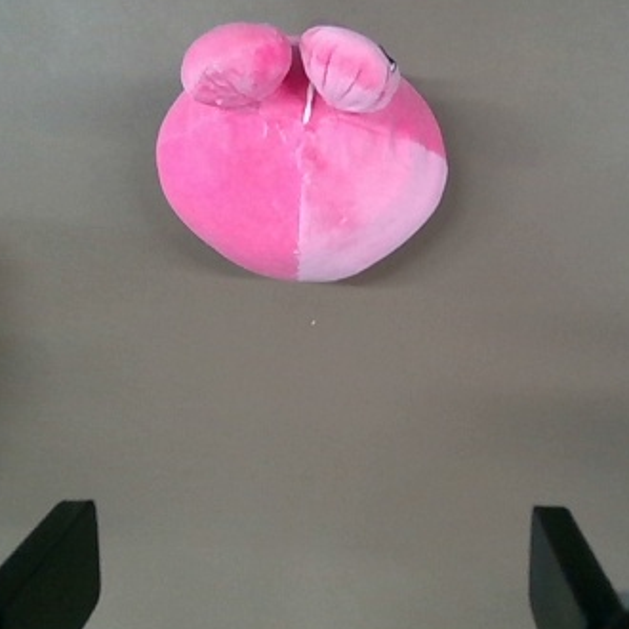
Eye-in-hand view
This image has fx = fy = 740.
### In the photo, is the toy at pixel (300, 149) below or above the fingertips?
above

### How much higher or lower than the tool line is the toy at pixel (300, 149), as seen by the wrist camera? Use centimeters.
up: 9.0 centimeters

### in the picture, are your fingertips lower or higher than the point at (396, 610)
higher

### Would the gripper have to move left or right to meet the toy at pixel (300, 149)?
left

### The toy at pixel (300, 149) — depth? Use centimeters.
41.1 centimeters

